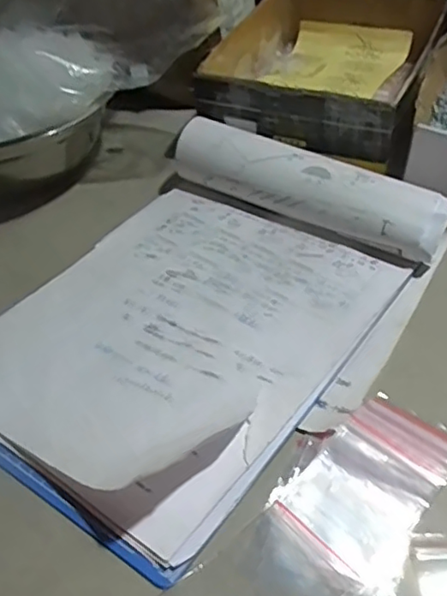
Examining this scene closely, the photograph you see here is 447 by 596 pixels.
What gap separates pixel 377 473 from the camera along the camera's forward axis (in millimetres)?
320

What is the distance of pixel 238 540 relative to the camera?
0.296 meters

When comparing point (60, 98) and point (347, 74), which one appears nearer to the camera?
point (60, 98)

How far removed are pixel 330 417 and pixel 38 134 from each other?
328 millimetres

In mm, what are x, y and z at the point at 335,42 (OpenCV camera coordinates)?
(127, -281, 714)

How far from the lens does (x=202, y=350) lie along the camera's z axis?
0.394 meters

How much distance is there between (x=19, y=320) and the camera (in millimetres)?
432

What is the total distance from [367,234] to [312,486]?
204 millimetres

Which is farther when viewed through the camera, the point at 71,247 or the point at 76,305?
the point at 71,247

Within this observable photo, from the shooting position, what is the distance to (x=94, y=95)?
20.98 inches

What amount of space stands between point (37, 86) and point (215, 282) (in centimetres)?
23.9

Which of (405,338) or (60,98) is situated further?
(60,98)

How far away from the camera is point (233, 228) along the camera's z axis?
48.4cm

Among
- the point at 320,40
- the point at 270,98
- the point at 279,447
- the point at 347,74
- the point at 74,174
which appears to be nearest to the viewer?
the point at 279,447

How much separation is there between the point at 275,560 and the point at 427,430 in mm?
124

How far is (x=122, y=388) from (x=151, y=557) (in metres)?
0.116

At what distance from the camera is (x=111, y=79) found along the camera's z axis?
541 millimetres

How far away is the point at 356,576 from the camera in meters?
0.280

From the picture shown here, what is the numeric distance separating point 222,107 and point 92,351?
0.842ft

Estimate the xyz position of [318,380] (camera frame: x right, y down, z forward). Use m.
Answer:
(0.060, 0.054, 0.370)

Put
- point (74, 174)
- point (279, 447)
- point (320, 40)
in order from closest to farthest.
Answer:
point (279, 447)
point (74, 174)
point (320, 40)

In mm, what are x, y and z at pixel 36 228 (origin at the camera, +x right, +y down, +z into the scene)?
(-167, -59, 547)

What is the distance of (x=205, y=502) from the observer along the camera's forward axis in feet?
1.021
